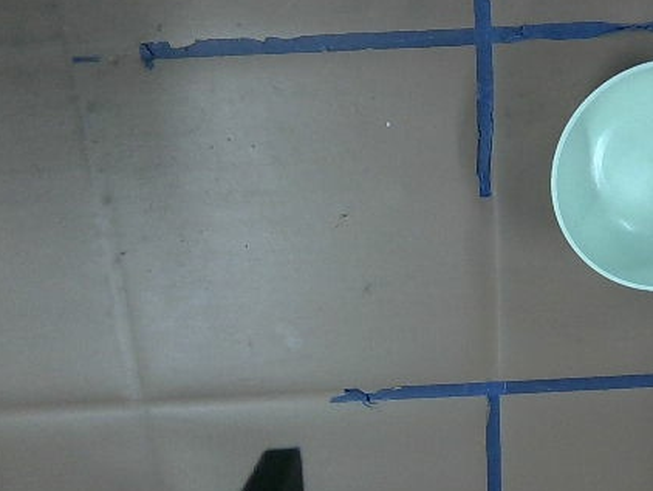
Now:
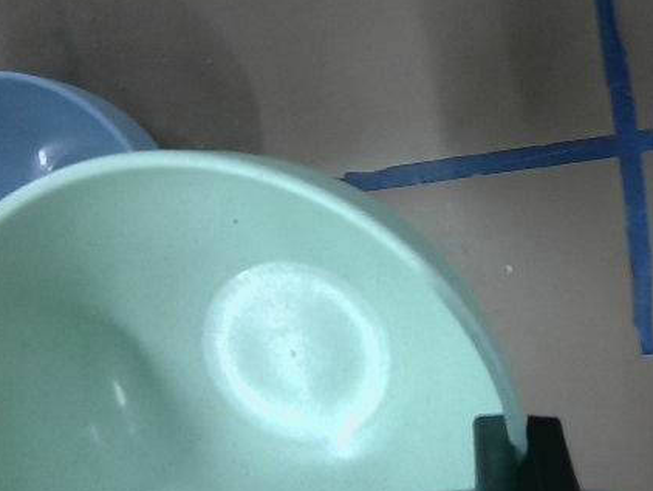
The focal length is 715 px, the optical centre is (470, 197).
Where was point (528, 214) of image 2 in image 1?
[406, 82]
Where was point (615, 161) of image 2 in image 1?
[473, 48]
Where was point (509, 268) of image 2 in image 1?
[388, 124]
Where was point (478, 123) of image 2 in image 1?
[374, 7]
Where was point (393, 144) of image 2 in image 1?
[306, 17]
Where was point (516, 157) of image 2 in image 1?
[400, 37]
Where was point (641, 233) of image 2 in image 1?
[488, 104]
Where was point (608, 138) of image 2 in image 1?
[470, 30]
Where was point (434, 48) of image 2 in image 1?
out of view
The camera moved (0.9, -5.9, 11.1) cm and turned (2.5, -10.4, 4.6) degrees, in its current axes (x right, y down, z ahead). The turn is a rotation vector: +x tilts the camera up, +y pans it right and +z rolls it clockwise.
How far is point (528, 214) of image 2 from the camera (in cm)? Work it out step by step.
Same point in image 1: (406, 82)
Lens distortion: small
Without the rotation = (406, 82) rotated by (-2.5, 10.4, -4.6) degrees = (528, 114)
Parallax in y = 114 − 214 = -100 px
Pixels from centre = 114 − 197 = -83 px
Depth = (focal length × move down − pixels from centre × move ahead) / parallax = (715 × (-5.9) − (-83) × 11.1) / (-100) = (-4218.5 − (-921.3)) / (-100) = -3297.2 / (-100) = 33.0 cm
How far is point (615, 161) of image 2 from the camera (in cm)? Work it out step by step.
Same point in image 1: (473, 48)
Lens distortion: small
Without the rotation = (473, 48) rotated by (-2.5, 10.4, -4.6) degrees = (593, 73)
Parallax in y = 73 − 161 = -88 px
Pixels from centre = 73 − 197 = -124 px
Depth = (focal length × move down − pixels from centre × move ahead) / parallax = (715 × (-5.9) − (-124) × 11.1) / (-88) = (-4218.5 − (-1376.4)) / (-88) = -2842.1 / (-88) = 32.3 cm
